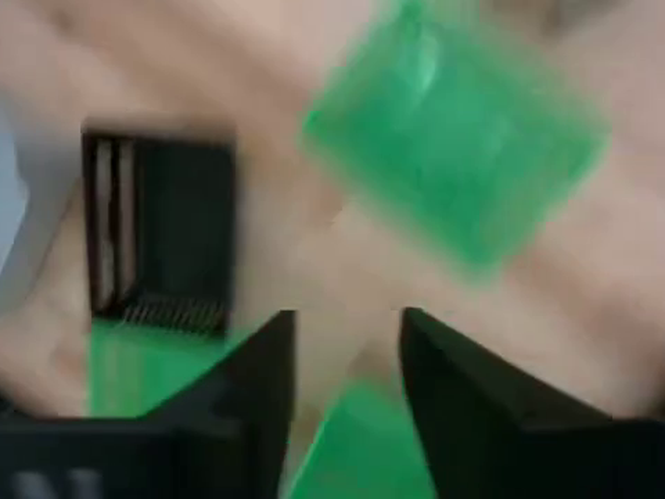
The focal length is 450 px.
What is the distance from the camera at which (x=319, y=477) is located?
38.0 cm

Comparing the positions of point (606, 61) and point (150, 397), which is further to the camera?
point (150, 397)

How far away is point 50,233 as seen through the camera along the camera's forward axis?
0.363 meters

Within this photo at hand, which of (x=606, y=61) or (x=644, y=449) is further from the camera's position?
(x=606, y=61)

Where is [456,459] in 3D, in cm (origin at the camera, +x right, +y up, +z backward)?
(2.1, -3.5, -7.5)

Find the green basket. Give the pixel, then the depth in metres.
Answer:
[455,146], 0.330 metres

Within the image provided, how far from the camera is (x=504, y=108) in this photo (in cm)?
32.2

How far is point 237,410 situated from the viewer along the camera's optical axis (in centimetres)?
5.8

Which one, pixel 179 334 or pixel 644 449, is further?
pixel 179 334

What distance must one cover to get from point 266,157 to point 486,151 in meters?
0.163

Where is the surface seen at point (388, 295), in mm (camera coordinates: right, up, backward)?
(44, -37, -363)

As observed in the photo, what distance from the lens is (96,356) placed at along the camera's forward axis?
0.348 meters

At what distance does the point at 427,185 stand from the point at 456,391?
277 mm

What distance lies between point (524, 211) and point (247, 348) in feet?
1.004

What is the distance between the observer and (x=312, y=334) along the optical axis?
0.375 meters

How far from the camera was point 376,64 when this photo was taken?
0.320 meters

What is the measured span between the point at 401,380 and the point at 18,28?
0.413 metres

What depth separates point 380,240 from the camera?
352mm
